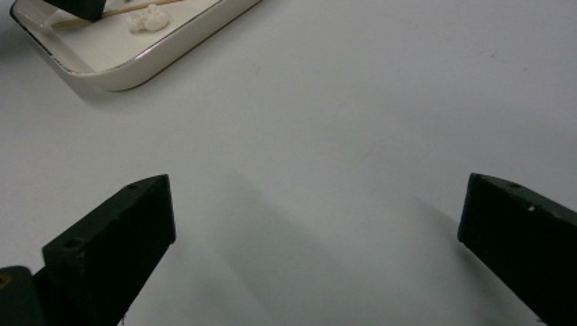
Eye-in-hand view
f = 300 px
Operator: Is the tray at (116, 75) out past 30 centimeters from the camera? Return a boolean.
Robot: false
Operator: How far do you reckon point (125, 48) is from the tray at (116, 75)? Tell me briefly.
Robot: I'd say 4.7 centimeters.
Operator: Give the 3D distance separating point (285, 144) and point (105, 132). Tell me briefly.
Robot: Best guess: 9.5 centimeters.
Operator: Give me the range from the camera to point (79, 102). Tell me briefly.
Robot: Depth: 16.8 centimeters.
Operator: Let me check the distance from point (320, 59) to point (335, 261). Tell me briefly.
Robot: 10.6 centimeters
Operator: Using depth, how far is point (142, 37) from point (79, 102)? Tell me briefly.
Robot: ~5.8 centimeters
